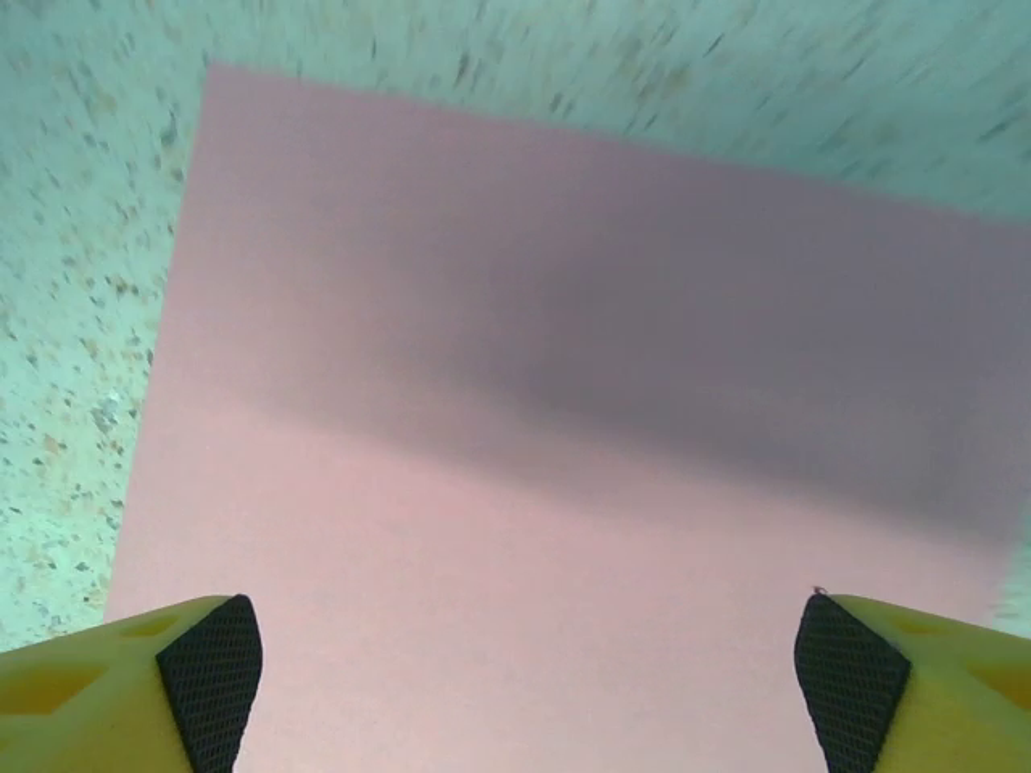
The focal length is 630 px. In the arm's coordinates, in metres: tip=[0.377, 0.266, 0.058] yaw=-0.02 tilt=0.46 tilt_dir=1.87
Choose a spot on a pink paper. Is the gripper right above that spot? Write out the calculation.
Pink paper: at (527, 411)
Where the gripper would land: (560, 543)
Gap right in the image ≈ -0.008 m
Gap up in the image ≈ 0.029 m
Image right, in the arm's axes = (cos(yaw), sin(yaw)) = (cos(-0.02), sin(-0.02)) = (1.000, -0.020)
Image up, in the arm's axes = (-sin(yaw), cos(yaw)) = (0.020, 1.000)
Move = gap right · image right + gap up · image up = -0.008 · (1.000, -0.020) + 0.029 · (0.020, 1.000) = (-0.007, 0.029) m
Goal = tip + move = (0.377, 0.266) + (-0.007, 0.029) = (0.370, 0.295) m
Distance to move = √((-0.007)² + 0.029²) = 0.030 m
Lined up (within 0.02 m)? 0.030 ≥ 0.02, so no
